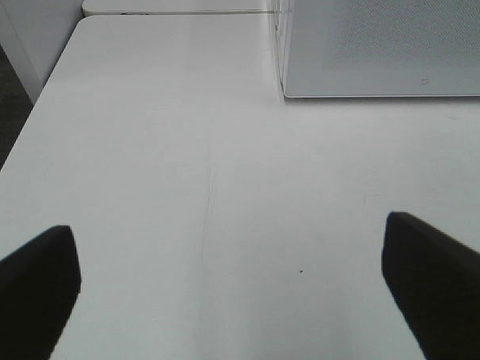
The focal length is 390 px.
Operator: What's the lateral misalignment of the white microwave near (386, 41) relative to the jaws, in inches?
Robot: 7.4 in right
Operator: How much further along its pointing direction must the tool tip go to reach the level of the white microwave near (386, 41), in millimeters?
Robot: around 380 mm
